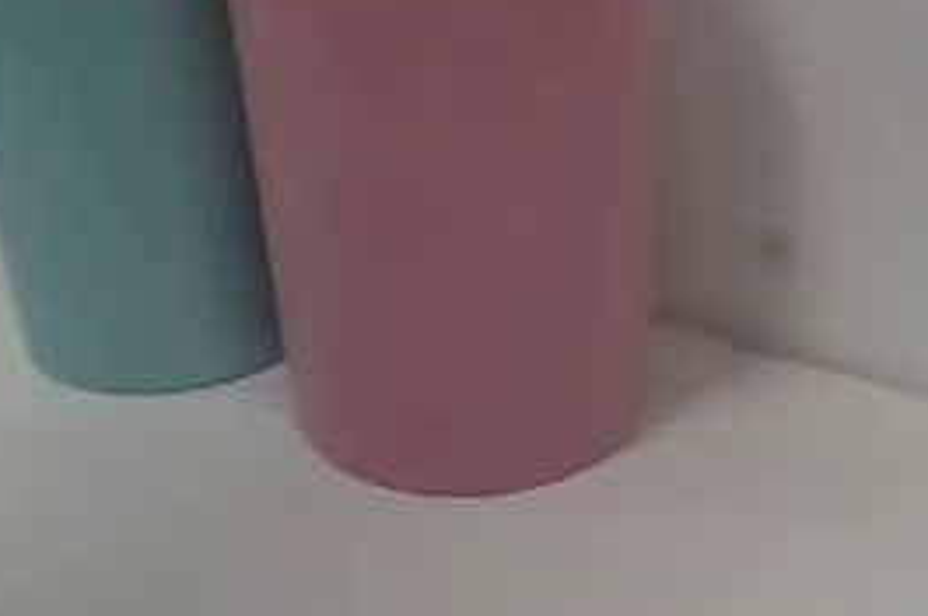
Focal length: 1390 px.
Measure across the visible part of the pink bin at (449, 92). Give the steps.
Real size ≈ 14.5 cm
Edges: (257, 154), (653, 154)
Apparent size = 653 - 257 = 396 px
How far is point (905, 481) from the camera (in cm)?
52.8
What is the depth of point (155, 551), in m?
0.518
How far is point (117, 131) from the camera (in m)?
0.542
